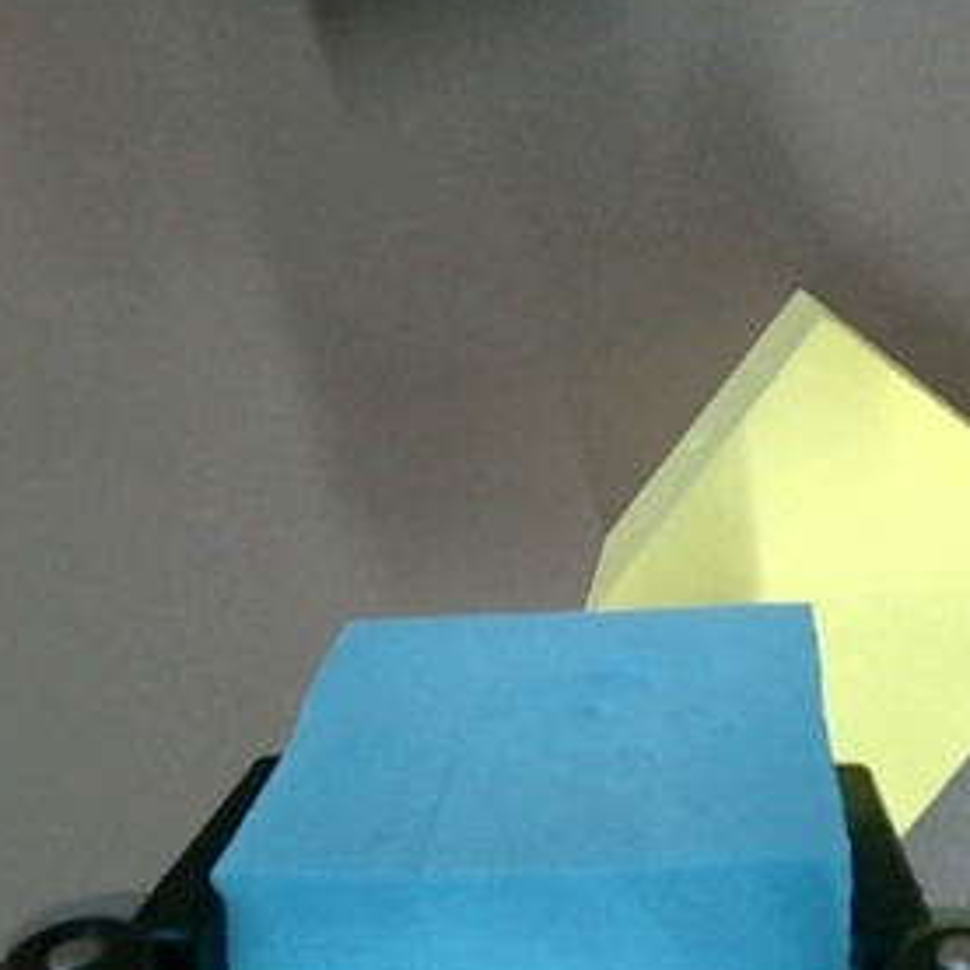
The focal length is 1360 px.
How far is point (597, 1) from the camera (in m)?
0.26
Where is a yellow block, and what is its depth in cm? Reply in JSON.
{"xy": [831, 488], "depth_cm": 20.6}
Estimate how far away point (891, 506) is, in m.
0.21
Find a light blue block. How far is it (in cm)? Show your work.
Pixel: (537, 873)
Edge pixels: (230, 915), (850, 892)
Span in the image = √((850 - 230)² + (915 - 892)²) = 620 px
Real span ≈ 5.6 cm
Distance from the camera = focal length · real span / span in the image = 1360 · 5.6 / 620 = 12.3 cm
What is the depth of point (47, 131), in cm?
26.3
